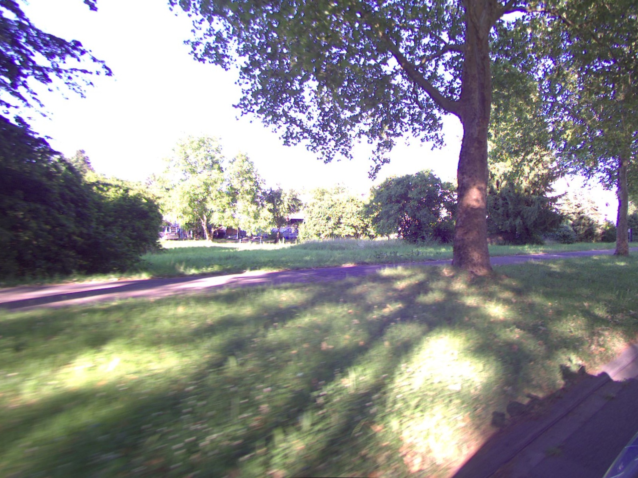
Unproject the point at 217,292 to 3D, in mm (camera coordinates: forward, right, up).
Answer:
(7007, -1775, -901)

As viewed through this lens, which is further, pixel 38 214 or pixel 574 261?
pixel 574 261

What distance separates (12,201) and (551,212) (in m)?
43.7

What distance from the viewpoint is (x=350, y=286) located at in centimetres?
831

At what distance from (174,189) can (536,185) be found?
41117mm

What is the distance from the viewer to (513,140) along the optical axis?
24.3 metres

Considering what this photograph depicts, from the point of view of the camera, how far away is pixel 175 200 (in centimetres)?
4466

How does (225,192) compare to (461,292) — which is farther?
(225,192)

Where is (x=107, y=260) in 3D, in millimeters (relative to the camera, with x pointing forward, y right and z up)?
(11910, -6207, -598)

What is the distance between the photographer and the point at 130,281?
885cm

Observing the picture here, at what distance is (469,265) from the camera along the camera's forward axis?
975 cm

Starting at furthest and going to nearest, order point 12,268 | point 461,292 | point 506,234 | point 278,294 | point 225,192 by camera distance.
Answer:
point 225,192
point 506,234
point 12,268
point 461,292
point 278,294

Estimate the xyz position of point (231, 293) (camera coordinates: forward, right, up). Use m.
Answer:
(6.89, -1.51, -0.90)

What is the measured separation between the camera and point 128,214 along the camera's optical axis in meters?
16.8

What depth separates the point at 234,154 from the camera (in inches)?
1891

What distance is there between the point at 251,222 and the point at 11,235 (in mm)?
37803

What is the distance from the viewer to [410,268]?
33.5ft

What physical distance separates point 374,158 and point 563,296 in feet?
33.7

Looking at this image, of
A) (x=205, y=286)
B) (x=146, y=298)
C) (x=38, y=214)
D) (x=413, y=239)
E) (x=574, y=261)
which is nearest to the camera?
(x=146, y=298)

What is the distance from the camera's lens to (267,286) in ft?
25.9

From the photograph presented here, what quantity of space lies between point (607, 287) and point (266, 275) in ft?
26.4

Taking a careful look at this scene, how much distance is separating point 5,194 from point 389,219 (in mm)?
28604
